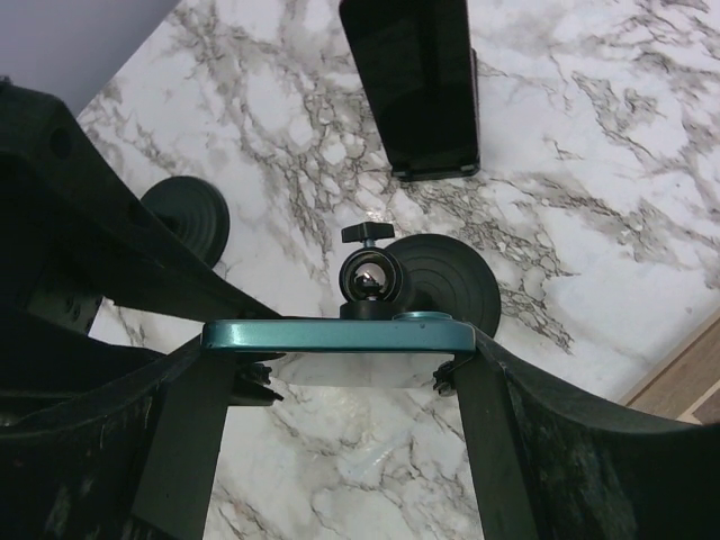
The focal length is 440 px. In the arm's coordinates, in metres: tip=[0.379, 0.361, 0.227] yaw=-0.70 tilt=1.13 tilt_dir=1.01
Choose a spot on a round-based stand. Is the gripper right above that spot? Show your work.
Round-based stand: pixel (191, 207)
Spot straight below the gripper: (344, 330)
Error right in the image ≈ -0.224 m
Error up in the image ≈ 0.146 m
Image right, in the arm's axes = (cos(yaw), sin(yaw)) = (cos(-0.70), sin(-0.70)) = (0.765, -0.644)
Image up, in the arm's axes = (-sin(yaw), cos(yaw)) = (0.644, 0.765)
Move = error right × image right + error up × image up = -0.224 × (0.765, -0.644) + 0.146 × (0.644, 0.765) = (-0.077, 0.256) m
New position = tip + move = (0.379, 0.361) + (-0.077, 0.256) = (0.302, 0.617) m
Length of the move = √((-0.077)² + 0.256²) = 0.267 m
Lined up (within 0.02 m)? 0.267 ≥ 0.02, so no
